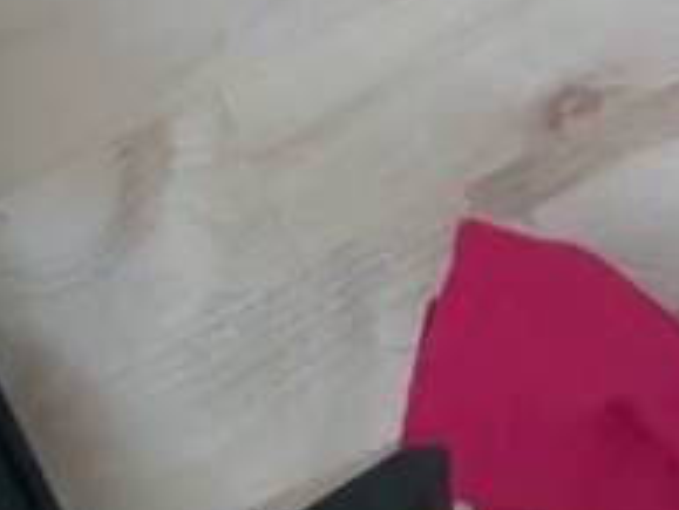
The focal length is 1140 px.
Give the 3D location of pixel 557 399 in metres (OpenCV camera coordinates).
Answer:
(0.042, 0.028, 0.217)

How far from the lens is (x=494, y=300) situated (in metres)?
0.222

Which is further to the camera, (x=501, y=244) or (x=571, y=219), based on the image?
(x=571, y=219)

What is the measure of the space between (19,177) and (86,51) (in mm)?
35

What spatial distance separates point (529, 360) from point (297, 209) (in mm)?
84

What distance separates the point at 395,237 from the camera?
0.903ft

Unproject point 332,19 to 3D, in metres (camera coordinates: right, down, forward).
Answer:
(0.000, -0.055, 0.277)

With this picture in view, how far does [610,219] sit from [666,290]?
0.069ft

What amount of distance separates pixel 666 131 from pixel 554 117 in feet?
0.086

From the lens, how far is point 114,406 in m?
0.299

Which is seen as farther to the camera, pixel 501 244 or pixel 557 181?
pixel 557 181

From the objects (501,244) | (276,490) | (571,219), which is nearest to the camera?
(501,244)

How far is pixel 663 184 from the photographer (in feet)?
0.837

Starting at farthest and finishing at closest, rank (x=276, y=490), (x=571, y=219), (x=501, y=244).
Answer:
1. (x=276, y=490)
2. (x=571, y=219)
3. (x=501, y=244)

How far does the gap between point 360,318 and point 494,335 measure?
2.49 inches

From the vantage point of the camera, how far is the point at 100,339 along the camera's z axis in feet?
0.981

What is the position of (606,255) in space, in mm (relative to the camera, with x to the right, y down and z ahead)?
(62, 0, 260)

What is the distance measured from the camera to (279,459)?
287 millimetres

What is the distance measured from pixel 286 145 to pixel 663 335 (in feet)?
0.345

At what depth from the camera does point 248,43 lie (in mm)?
284

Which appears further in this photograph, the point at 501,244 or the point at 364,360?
the point at 364,360

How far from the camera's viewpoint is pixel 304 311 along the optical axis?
0.283m

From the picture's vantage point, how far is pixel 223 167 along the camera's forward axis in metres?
0.287
